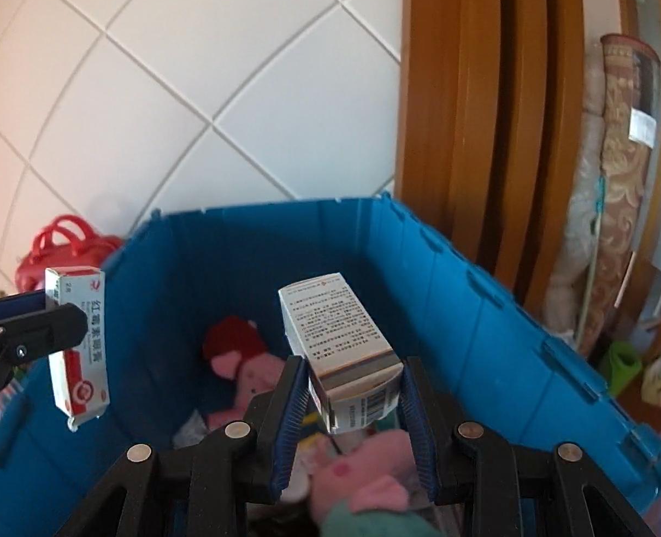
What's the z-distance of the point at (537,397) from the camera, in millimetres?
203mm
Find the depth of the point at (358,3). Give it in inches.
23in
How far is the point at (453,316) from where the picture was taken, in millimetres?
327mm
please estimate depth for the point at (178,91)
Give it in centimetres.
64cm
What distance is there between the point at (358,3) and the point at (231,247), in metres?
0.62m
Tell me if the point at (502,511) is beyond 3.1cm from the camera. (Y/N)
Y
